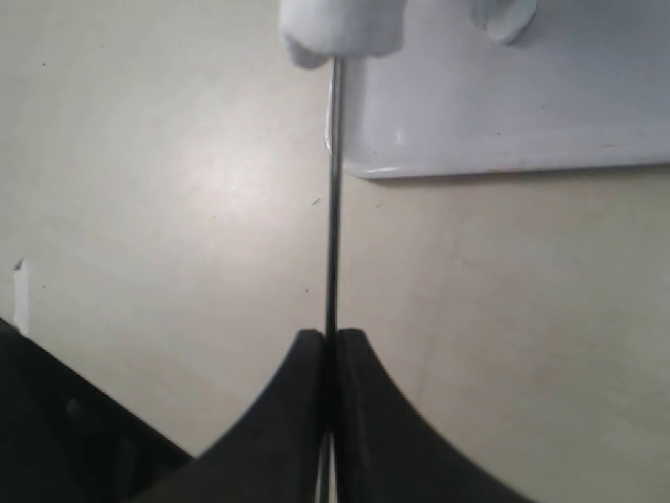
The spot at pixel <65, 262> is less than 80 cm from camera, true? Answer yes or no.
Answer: Yes
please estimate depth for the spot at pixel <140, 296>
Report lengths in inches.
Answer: 13.8 in
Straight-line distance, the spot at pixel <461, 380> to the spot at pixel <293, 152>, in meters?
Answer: 0.157 m
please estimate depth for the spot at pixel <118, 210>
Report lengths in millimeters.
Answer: 382 mm
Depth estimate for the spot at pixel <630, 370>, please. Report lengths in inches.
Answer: 7.6 in
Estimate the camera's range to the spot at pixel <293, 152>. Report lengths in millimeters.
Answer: 303 mm
